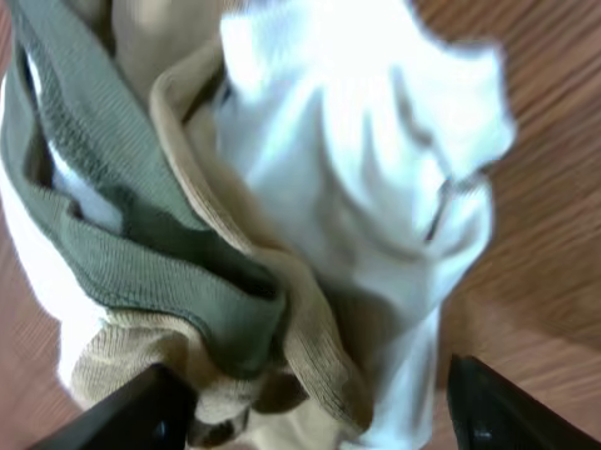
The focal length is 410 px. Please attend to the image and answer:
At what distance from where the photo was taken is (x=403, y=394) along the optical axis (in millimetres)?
124

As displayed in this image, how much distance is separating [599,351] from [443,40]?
0.088 meters

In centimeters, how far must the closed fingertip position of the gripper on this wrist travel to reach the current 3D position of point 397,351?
3.2

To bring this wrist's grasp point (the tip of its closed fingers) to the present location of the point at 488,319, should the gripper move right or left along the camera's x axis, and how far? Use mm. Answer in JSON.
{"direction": "right", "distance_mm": 46}

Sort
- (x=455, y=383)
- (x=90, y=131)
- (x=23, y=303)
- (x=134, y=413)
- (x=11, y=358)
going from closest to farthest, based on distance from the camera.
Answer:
(x=134, y=413), (x=455, y=383), (x=90, y=131), (x=23, y=303), (x=11, y=358)

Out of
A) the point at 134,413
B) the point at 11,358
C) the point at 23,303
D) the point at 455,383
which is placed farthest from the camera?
the point at 11,358

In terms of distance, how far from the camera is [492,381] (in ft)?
0.241

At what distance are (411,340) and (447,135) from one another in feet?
0.193

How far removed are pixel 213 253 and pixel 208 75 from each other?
0.049 m

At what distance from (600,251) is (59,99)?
0.472 ft

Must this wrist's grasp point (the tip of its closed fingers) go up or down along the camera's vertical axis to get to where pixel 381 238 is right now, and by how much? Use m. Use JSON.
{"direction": "up", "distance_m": 0.031}

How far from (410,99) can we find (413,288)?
4.9 cm

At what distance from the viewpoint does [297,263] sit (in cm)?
10.8

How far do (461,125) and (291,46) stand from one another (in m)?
0.047

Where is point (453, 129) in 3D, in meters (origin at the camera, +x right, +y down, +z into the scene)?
(0.037, -0.023, 0.096)

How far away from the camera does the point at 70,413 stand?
247 millimetres

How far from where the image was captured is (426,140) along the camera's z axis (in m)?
0.099

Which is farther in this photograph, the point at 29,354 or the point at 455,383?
the point at 29,354

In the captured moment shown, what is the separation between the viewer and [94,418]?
0.211 feet

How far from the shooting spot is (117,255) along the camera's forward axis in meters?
0.105

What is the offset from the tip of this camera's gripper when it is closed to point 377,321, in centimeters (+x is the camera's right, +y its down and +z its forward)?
(1.6, -0.7, 1.9)

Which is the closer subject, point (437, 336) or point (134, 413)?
point (134, 413)

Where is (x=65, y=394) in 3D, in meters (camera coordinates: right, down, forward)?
(-0.134, 0.098, 0.242)

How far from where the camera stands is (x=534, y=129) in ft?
0.295

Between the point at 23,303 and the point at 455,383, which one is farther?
the point at 23,303

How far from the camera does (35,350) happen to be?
9.46 inches

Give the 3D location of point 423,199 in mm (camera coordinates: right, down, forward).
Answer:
(32, -7, 103)
